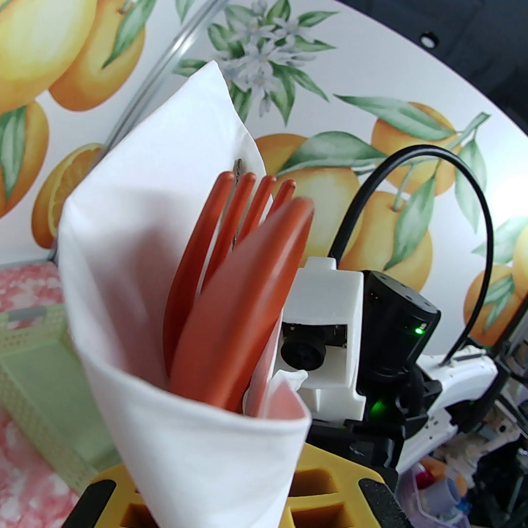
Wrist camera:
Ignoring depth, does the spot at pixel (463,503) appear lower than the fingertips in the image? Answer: yes
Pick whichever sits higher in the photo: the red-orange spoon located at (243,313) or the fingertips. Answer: the red-orange spoon located at (243,313)
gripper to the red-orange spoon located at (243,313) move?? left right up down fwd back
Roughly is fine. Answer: right 1cm; up 5cm; back 2cm
